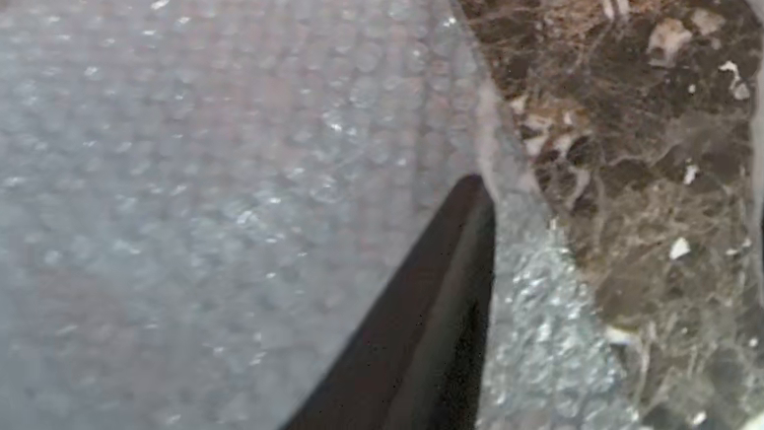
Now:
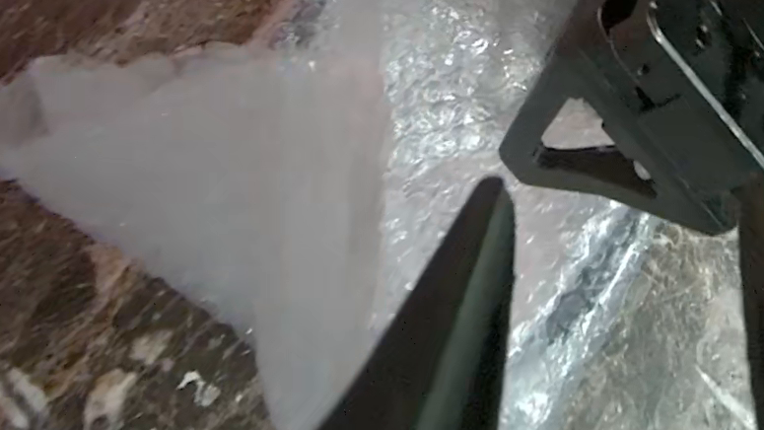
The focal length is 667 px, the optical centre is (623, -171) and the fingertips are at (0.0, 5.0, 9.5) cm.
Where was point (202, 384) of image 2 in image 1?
[737, 78]
